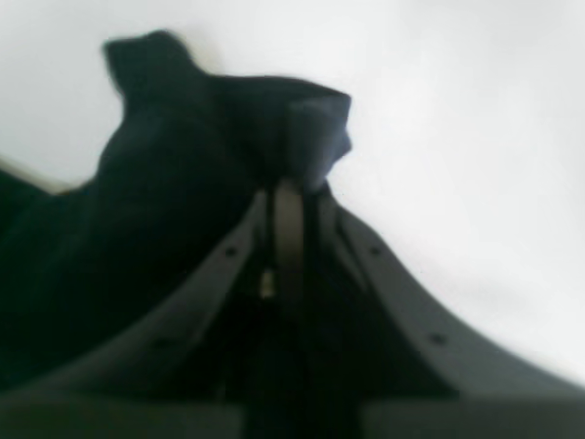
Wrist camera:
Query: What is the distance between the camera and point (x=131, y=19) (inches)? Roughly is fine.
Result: ~6 inches
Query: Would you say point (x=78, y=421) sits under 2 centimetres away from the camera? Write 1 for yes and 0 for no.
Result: 0
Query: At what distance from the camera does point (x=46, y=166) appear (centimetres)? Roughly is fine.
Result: ~17 centimetres
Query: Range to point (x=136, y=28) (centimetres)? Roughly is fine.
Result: ~15 centimetres
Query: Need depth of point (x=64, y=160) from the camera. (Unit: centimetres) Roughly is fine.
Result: ~16 centimetres
